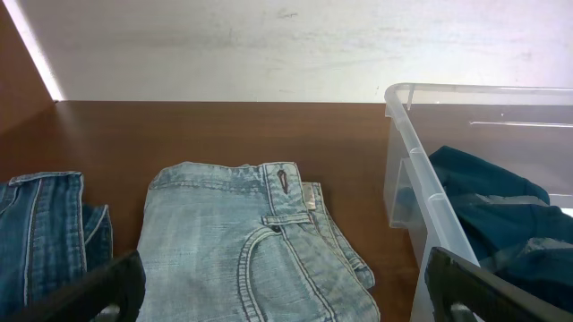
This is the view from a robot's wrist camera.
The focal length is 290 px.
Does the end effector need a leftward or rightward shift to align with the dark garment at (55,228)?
left
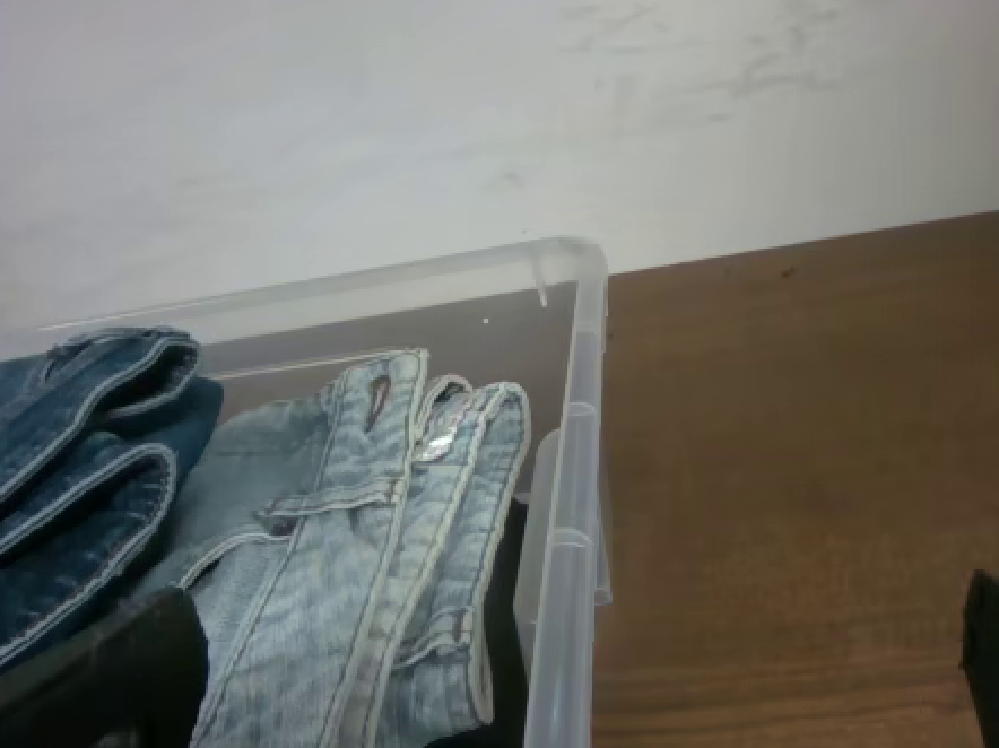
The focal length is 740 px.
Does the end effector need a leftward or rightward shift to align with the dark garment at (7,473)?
left
